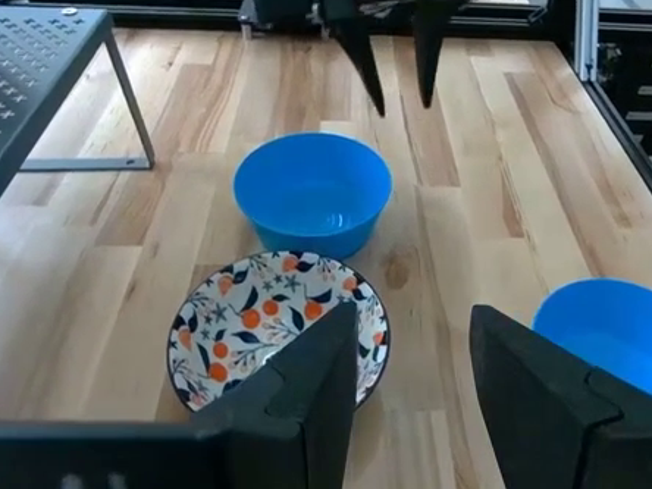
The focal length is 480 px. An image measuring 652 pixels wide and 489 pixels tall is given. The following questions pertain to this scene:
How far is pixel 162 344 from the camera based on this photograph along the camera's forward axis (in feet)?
1.079

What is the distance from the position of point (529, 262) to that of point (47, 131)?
46.8 centimetres

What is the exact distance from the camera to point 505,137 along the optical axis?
48.3 cm

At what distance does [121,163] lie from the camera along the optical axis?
0.455 m

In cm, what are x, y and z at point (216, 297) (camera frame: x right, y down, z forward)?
(-6.5, 3.2, 29.7)

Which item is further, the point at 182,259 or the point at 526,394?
the point at 182,259

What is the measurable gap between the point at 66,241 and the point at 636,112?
0.778 m

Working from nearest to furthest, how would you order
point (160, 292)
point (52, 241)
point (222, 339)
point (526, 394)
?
1. point (526, 394)
2. point (222, 339)
3. point (160, 292)
4. point (52, 241)

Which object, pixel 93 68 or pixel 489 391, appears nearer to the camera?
pixel 489 391

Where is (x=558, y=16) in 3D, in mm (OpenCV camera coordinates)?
(313, -308, 609)

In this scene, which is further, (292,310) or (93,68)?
(93,68)

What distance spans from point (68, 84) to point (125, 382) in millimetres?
187

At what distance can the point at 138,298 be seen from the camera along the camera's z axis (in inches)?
13.97

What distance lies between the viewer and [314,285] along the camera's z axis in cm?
31.0

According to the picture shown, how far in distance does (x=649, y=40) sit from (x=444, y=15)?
494 millimetres

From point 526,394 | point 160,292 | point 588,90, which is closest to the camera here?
point 526,394

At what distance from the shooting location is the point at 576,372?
0.070 meters

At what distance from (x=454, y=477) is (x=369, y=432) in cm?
5.5

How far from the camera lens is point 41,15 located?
35.4cm

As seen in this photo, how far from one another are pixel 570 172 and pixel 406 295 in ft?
0.751

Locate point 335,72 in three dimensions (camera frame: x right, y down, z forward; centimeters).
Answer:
(1.3, -20.5, 57.2)

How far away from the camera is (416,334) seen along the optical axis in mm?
326

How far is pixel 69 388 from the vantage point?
0.310 m
